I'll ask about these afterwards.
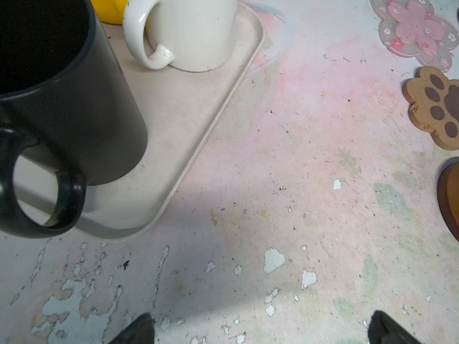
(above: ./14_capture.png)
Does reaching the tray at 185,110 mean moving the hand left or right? left
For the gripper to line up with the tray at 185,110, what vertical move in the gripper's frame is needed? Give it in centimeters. 6 cm up
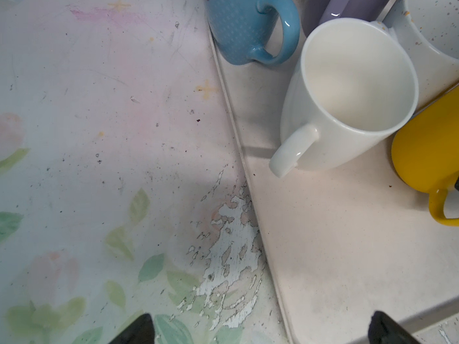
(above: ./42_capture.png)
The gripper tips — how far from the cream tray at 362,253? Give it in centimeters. about 16 cm
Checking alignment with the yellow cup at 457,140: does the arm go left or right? right
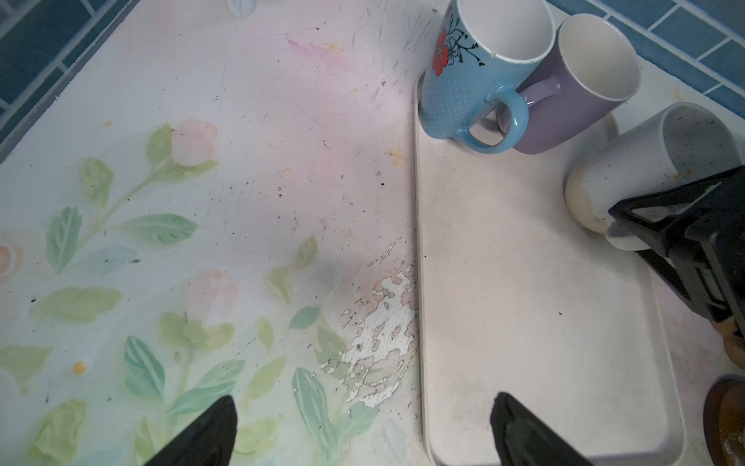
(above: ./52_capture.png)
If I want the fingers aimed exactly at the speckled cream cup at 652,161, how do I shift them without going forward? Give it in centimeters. 24 cm to the right and 5 cm up
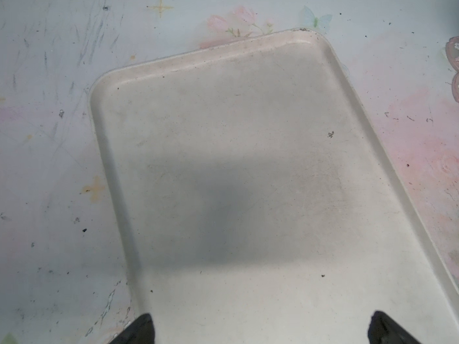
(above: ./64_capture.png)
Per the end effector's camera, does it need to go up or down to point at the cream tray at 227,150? up
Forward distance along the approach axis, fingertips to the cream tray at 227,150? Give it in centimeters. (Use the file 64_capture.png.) about 16 cm
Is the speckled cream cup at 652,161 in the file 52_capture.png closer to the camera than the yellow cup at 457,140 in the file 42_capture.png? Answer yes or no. no
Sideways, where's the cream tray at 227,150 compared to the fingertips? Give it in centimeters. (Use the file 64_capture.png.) 4 cm to the left
